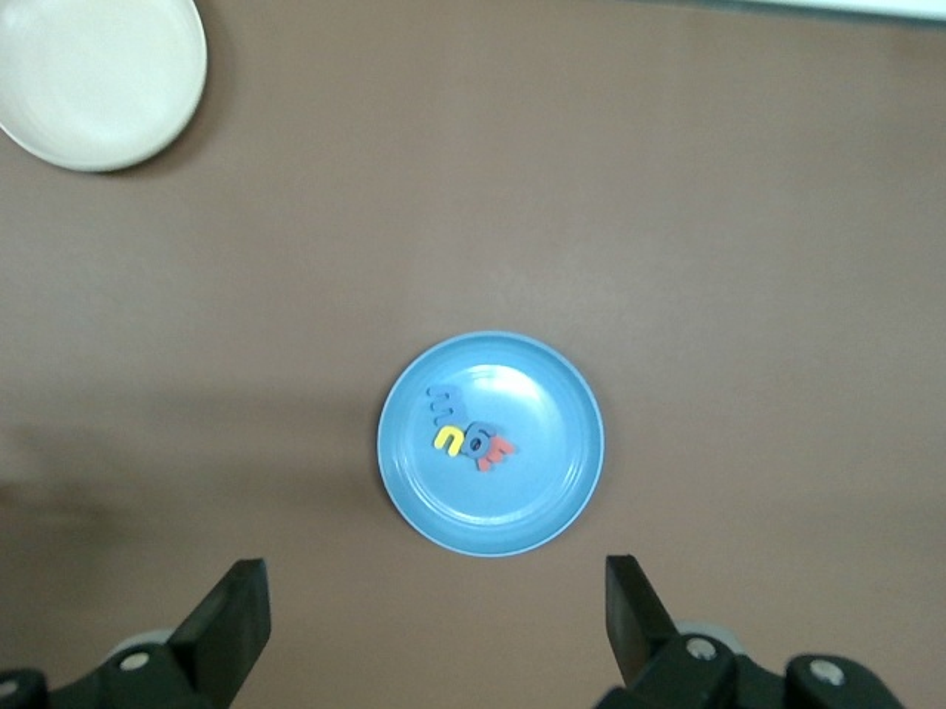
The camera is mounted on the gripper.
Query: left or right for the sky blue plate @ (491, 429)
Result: right
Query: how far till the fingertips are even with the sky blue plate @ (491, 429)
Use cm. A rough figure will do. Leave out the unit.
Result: 35
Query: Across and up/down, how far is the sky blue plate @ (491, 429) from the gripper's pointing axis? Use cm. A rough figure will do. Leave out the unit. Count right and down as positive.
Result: 3, 5
